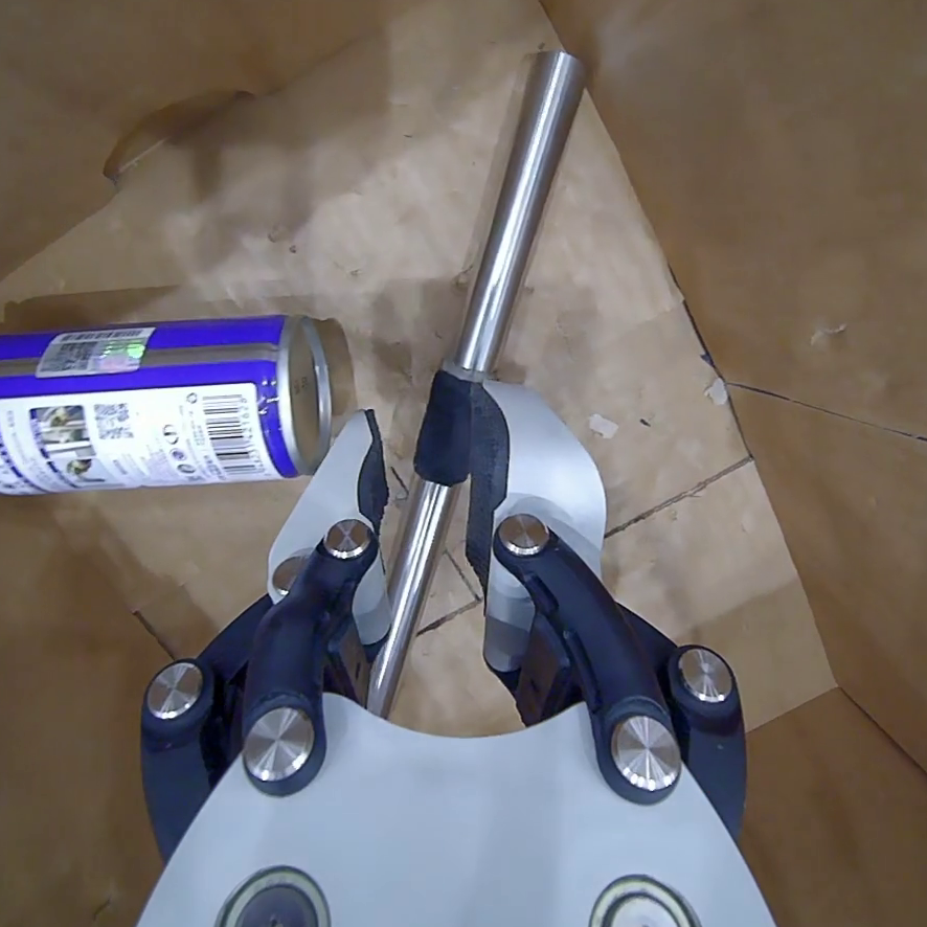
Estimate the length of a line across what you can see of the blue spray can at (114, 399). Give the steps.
Real size: about 4.1 cm
Opposite edges: (110, 325), (120, 487)
Apparent size = sqrt((120 - 110)^2 + (487 - 325)^2) = 162 px
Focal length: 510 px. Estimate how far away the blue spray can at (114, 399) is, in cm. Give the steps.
Depth = focal length * real size / apparent size = 510 * 4.1 / 162 = 12.9 cm
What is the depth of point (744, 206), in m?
0.108
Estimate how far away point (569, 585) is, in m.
0.075
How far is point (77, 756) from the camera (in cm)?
13.3
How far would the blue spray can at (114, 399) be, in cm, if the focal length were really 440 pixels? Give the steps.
Depth = focal length * real size / apparent size = 440 * 4.1 / 162 = 11.1 cm
